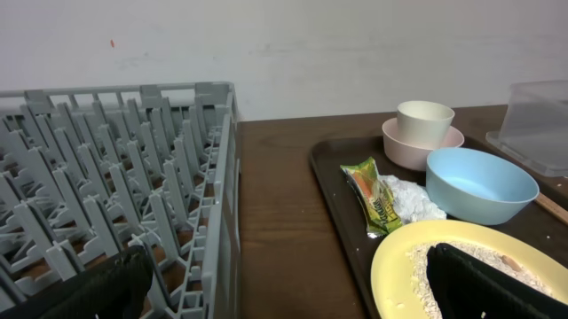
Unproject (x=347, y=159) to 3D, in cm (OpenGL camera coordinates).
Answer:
(9.8, 0.0, -46.0)

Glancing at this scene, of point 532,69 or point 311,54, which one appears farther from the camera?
point 532,69

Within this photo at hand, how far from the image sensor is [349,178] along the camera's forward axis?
401mm

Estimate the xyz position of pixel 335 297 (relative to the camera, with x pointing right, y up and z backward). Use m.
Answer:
(0.044, -0.125, -0.261)

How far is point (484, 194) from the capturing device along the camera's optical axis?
1.234 ft

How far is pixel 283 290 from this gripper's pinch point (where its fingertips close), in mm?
194

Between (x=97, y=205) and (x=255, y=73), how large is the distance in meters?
0.401

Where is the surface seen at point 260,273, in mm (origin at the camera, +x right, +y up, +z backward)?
(-25, -112, -284)

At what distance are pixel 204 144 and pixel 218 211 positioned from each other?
311 millimetres

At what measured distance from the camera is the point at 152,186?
1.207 ft

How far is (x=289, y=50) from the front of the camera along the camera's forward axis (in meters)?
0.555

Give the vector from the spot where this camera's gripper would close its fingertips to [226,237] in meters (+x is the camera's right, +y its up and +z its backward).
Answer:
(-0.045, -0.026, -0.127)

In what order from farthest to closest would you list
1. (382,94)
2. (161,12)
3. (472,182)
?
1. (382,94)
2. (161,12)
3. (472,182)

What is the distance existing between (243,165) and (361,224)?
0.688 feet

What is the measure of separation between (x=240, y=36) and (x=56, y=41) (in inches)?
12.43

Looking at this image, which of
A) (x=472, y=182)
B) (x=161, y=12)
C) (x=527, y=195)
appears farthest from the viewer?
(x=161, y=12)

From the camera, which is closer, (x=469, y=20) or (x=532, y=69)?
(x=469, y=20)

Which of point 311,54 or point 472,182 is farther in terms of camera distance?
point 311,54

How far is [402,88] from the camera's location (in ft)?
2.068

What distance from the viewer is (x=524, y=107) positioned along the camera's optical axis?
448 mm

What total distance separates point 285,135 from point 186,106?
0.190 meters

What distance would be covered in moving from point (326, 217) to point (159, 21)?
439 mm

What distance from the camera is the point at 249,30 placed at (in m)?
0.528

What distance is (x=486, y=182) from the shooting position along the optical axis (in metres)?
0.379

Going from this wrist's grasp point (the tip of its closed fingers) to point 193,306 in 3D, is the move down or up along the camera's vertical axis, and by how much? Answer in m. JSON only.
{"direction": "down", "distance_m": 0.093}

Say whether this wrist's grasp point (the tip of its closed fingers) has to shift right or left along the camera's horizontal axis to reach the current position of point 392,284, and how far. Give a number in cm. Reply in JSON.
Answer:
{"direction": "right", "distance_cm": 9.9}

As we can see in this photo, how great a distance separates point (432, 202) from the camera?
35.1 centimetres
